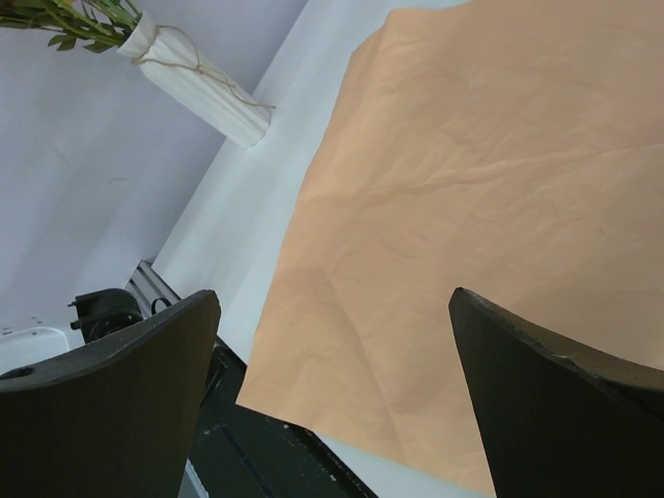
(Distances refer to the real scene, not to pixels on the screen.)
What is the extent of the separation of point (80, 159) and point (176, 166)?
0.535ft

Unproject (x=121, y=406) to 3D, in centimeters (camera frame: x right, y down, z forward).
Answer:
(-4.4, 3.2, 8.3)

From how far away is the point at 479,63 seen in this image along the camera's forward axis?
1.443 ft

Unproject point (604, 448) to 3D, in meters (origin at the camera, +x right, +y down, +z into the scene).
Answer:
(0.043, 0.032, 0.065)

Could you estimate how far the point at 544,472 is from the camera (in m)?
0.084

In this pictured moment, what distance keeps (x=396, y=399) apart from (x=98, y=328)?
35.0 centimetres

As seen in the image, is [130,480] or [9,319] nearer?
[130,480]

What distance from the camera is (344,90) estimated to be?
0.578 m

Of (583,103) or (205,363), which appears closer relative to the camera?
(205,363)

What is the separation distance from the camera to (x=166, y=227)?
821mm

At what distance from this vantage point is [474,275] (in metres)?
0.346

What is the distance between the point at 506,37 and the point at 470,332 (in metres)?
0.420

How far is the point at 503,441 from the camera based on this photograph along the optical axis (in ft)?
0.339

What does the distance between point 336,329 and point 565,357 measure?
1.138 ft

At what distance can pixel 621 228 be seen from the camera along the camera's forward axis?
28.5cm

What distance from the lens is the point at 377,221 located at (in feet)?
1.462

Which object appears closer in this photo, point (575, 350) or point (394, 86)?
point (575, 350)

